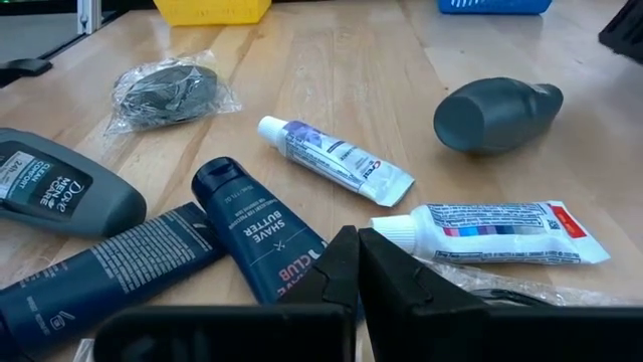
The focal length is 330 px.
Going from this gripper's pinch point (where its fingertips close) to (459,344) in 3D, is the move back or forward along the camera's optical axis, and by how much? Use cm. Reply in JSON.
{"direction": "back", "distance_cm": 6.7}

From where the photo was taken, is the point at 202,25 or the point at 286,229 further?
the point at 202,25

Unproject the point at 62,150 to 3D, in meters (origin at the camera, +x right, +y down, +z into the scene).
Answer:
(-0.139, -0.019, 0.173)

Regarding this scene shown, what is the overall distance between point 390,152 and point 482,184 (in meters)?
0.059

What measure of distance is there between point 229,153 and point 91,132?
0.120 meters

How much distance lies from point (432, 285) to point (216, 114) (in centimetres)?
23.7

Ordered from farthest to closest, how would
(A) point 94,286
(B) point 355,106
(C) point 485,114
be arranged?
(B) point 355,106 → (C) point 485,114 → (A) point 94,286

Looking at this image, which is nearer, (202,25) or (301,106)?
(301,106)

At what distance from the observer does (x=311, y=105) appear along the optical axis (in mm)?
267

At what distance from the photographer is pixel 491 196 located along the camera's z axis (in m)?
0.182

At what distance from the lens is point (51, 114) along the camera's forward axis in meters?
0.277

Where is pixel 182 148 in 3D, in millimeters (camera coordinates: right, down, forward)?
(-99, -26, 231)

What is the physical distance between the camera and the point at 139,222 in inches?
6.89

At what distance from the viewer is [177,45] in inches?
15.23

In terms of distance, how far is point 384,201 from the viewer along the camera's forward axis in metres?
0.176

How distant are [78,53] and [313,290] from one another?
1.509ft

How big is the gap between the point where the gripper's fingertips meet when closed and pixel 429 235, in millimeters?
50

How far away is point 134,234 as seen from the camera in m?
0.154

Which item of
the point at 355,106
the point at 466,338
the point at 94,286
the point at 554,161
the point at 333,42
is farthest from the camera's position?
the point at 333,42

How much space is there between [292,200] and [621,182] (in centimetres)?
18.8

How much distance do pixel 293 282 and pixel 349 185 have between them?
6.9cm

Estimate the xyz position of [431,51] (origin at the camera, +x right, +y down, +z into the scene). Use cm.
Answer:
(11.3, -13.7, 33.6)

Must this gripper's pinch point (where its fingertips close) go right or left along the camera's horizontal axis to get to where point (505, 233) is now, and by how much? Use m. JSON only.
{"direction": "right", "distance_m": 0.071}

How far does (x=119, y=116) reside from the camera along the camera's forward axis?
259 mm

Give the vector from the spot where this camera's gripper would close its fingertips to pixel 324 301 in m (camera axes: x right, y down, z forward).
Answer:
(-0.010, 0.003, -0.049)

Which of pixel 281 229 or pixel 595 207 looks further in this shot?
pixel 595 207

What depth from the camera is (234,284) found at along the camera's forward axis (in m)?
0.149
